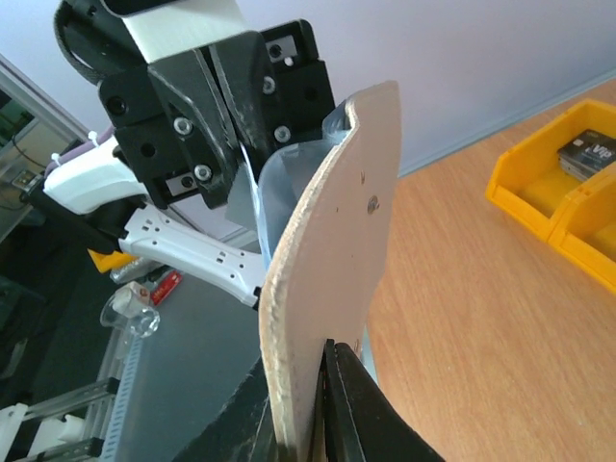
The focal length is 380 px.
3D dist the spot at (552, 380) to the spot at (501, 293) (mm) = 118
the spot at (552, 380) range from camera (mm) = 409
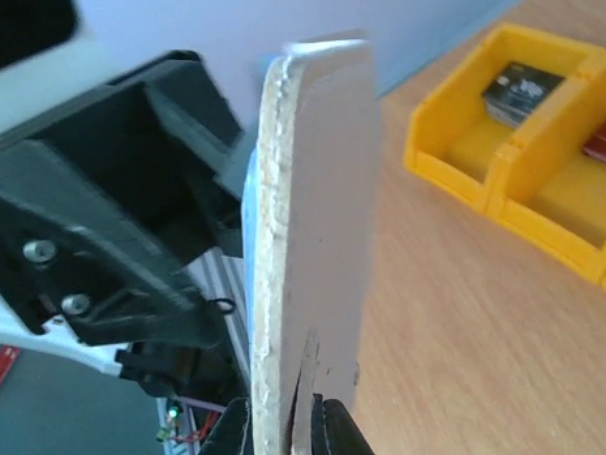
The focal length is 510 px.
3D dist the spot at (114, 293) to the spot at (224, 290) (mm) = 513
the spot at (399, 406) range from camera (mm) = 484
